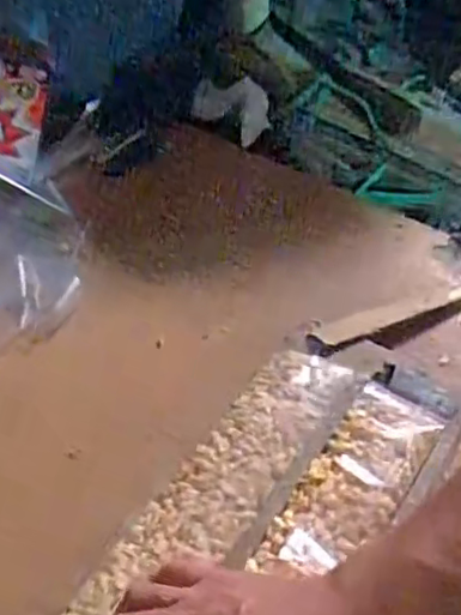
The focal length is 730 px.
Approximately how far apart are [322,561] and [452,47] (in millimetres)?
768

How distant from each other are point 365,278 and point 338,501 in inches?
11.22

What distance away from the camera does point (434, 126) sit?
2.794 ft

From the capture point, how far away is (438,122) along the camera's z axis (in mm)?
851

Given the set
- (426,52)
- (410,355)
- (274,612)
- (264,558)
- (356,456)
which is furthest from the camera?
(426,52)

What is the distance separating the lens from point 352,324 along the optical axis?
66.5 centimetres

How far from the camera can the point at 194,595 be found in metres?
0.36

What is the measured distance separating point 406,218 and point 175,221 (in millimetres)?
241

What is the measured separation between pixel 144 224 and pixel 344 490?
0.37 m

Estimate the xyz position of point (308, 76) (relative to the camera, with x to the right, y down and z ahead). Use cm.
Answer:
(8.7, -25.4, 87.7)

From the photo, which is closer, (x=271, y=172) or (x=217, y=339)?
(x=217, y=339)

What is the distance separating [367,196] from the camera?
32.50 inches

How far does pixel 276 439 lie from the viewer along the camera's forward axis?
20.12 inches

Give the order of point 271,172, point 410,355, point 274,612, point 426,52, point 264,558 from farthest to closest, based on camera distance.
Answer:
point 426,52, point 271,172, point 410,355, point 264,558, point 274,612

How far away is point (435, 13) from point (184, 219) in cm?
43.6

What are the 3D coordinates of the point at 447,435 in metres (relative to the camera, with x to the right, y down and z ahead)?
(0.156, 0.093, 0.523)

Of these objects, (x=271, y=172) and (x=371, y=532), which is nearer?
(x=371, y=532)

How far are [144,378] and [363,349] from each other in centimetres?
19.0

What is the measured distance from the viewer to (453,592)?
1.160ft

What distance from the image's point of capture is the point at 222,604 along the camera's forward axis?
1.156ft

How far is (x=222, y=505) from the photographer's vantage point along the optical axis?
470mm

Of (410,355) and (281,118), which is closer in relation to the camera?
(410,355)

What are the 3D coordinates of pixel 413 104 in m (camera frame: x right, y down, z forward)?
(0.199, -0.215, 0.848)
